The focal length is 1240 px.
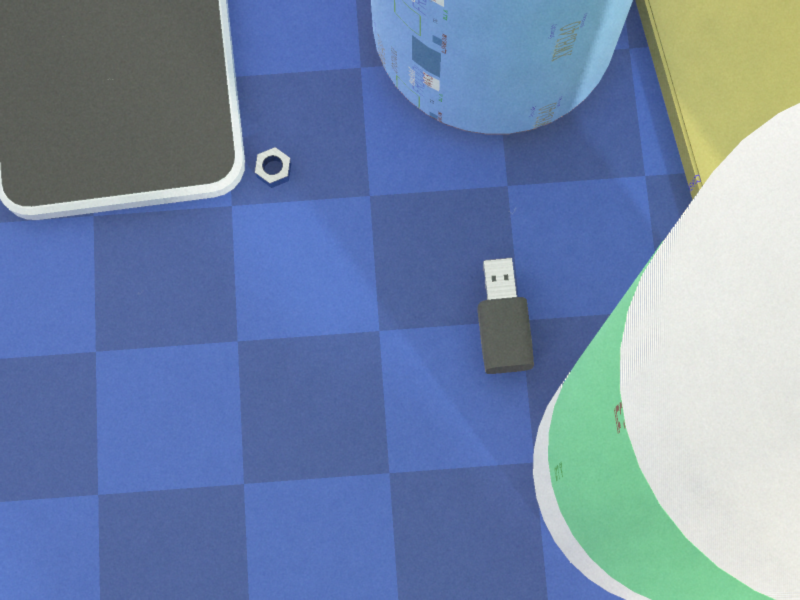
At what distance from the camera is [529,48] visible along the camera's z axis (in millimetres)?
311

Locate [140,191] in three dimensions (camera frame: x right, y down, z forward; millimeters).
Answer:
(-75, -32, 362)

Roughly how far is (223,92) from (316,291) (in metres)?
0.066

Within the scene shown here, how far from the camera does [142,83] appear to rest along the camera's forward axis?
369mm

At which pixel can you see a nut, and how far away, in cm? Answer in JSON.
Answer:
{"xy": [268, 158], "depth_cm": 36.9}

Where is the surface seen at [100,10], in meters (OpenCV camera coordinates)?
(-0.090, -0.087, 0.375)

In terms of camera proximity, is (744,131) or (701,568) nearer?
(701,568)

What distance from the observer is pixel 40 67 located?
1.217ft

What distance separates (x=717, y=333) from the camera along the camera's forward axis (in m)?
0.158

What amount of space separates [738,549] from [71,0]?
0.278m

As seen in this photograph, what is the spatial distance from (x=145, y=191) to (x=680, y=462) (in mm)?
225

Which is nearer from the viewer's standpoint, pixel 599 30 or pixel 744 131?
pixel 599 30

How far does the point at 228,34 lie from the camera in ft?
1.228

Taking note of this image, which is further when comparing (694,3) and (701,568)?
(694,3)

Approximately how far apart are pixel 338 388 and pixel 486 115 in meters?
0.089

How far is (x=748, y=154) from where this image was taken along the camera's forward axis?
170mm

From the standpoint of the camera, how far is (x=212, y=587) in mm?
344

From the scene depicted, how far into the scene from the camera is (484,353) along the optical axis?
1.145ft
